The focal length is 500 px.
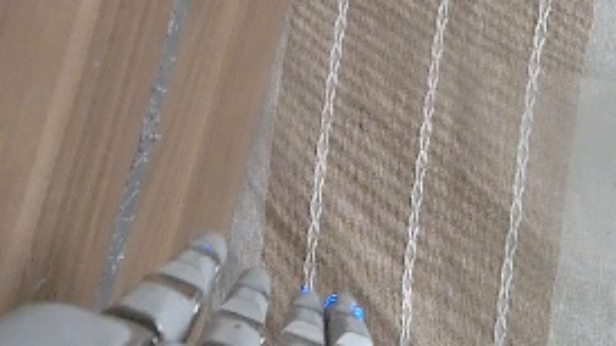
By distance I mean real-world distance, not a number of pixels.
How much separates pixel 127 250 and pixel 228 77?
16.4cm

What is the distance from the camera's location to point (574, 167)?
0.510 meters

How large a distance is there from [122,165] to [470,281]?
14.65 inches

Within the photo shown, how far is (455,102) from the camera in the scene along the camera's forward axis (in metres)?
0.528

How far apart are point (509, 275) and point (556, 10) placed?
26.0 centimetres

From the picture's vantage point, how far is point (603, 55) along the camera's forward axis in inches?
20.72

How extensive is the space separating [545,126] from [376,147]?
17.6 centimetres

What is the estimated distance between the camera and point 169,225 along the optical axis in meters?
0.335

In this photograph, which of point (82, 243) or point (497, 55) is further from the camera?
point (497, 55)

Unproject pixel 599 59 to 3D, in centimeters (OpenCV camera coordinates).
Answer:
(30.5, -10.7, 52.6)

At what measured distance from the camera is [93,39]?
209 mm

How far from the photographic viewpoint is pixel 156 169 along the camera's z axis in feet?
0.969

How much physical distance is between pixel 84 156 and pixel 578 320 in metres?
0.481

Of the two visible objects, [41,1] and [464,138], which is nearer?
[41,1]

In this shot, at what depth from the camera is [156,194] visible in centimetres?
30.3

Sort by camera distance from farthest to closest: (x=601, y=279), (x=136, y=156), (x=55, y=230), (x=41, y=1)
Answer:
(x=601, y=279)
(x=136, y=156)
(x=55, y=230)
(x=41, y=1)

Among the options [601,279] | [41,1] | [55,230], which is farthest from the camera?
[601,279]

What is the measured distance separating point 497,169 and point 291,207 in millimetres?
217

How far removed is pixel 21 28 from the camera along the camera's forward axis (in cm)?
16.8

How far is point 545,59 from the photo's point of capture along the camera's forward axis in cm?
52.9

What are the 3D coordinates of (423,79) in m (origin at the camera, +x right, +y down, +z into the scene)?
(0.122, -0.086, 0.534)

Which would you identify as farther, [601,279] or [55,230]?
[601,279]

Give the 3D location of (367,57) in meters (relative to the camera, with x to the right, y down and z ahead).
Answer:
(0.064, -0.107, 0.543)
